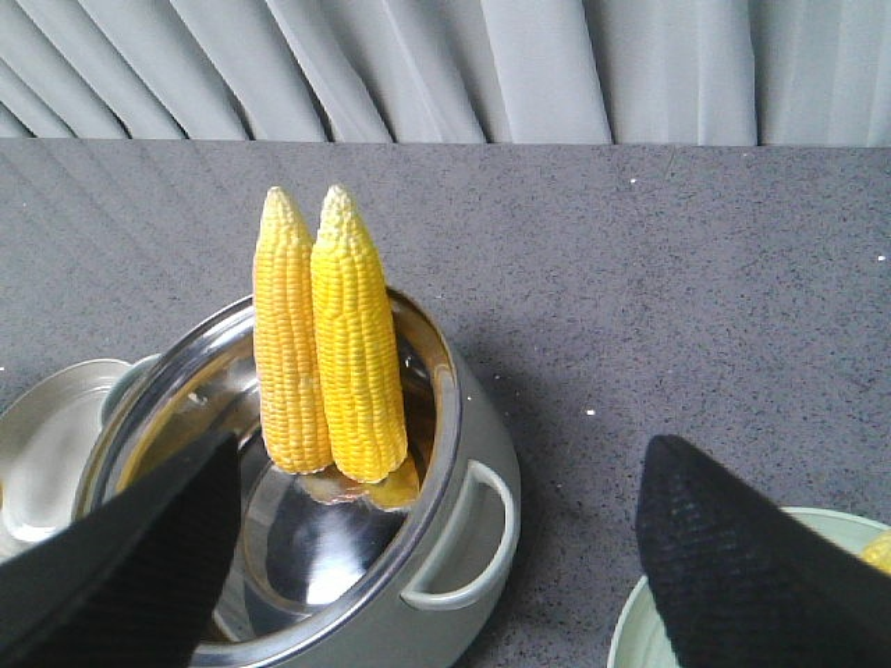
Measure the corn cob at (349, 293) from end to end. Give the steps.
True span ≈ 17.7 cm
Edge pixels: (336, 185), (373, 481)
Span in pixels = √((373 - 336)² + (481 - 185)²) = 298 px
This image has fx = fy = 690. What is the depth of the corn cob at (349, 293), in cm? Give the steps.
Distance from the camera = focal length · true span / span in pixels = 690 · 17.7 / 298 = 41.0 cm
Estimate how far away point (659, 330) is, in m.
0.501
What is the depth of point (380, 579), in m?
0.308
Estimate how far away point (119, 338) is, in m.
0.708
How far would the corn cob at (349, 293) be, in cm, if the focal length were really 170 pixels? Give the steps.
Distance from the camera = focal length · true span / span in pixels = 170 · 17.7 / 298 = 10.1 cm
